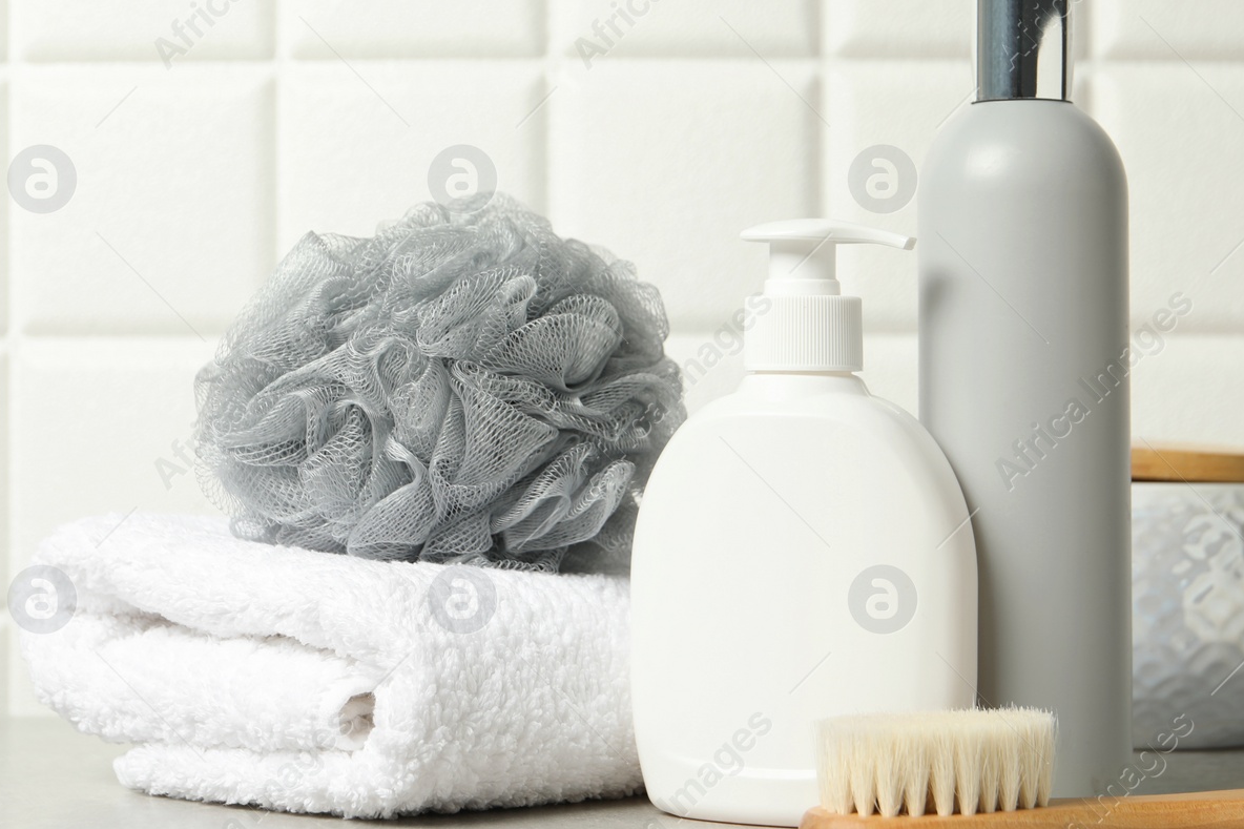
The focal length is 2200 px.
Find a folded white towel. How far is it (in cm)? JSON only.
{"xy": [334, 676], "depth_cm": 58.7}
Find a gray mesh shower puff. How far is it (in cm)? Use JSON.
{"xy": [443, 395], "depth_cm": 62.9}
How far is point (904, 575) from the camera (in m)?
0.578
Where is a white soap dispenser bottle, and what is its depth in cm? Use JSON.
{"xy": [793, 558], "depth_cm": 57.7}
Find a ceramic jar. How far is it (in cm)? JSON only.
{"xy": [1225, 606], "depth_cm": 72.0}
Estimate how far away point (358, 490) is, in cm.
63.8
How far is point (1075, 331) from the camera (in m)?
0.600
